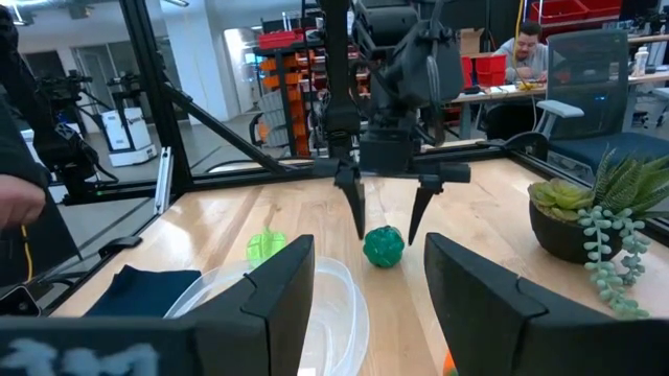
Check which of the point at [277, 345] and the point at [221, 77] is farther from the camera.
point at [221, 77]
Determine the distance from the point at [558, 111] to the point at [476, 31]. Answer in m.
2.36
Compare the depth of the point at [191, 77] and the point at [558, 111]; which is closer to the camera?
point at [558, 111]
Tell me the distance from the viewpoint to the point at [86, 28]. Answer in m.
4.05
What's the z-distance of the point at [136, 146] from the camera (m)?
3.80
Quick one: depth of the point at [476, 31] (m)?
3.54
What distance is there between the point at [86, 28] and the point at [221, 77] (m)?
1.62
